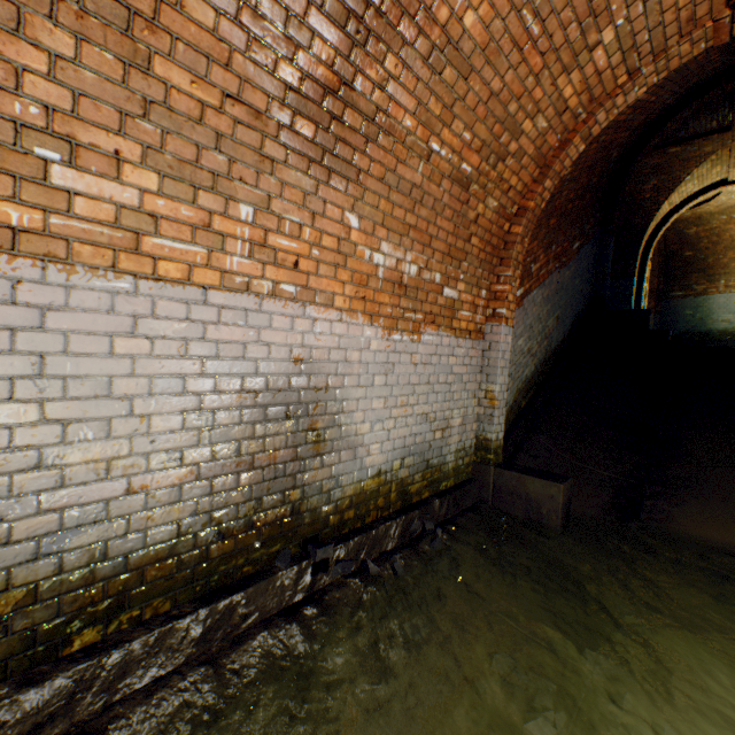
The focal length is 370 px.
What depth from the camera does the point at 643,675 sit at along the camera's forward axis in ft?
8.12

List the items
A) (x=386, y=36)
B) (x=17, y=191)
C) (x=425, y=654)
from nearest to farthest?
(x=17, y=191)
(x=386, y=36)
(x=425, y=654)

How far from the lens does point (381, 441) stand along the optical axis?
301 centimetres

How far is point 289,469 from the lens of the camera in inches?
92.7

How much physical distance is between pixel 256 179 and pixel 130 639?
2.32 meters

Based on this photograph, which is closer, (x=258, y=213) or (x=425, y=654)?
(x=258, y=213)

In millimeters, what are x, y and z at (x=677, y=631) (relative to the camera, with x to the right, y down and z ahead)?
(2456, 2091, 2916)

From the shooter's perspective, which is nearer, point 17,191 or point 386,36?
point 17,191

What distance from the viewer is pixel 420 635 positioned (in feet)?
7.82

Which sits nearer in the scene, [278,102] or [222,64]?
[222,64]

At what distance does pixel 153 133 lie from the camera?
1612 mm

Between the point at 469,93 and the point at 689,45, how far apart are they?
206 cm

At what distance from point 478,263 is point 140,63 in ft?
10.2

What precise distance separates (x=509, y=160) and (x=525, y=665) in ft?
13.0

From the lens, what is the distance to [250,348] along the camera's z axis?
2088 millimetres

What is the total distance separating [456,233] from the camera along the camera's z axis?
3.40 m

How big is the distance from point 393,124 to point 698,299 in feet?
54.8

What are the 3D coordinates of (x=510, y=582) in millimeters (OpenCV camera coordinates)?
(1211, 1823, 3111)

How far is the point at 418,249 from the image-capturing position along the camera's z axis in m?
3.08

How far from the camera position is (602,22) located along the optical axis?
2.71 meters

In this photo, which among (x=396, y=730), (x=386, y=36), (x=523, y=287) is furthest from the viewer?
(x=523, y=287)

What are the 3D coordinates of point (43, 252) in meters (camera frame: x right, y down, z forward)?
(-1.25, -0.44, 1.41)

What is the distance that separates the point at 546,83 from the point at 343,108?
192cm
